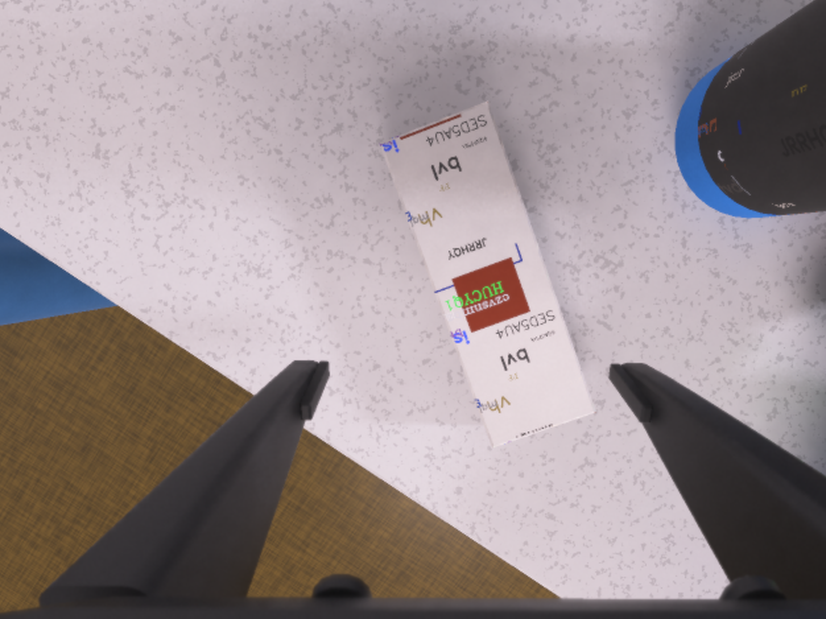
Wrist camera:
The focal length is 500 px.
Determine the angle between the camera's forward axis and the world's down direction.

8 degrees.

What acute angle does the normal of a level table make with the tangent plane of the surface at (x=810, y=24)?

0 degrees.

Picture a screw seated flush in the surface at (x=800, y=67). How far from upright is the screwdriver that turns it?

90 degrees.

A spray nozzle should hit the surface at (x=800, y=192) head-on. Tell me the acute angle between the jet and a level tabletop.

0 degrees.

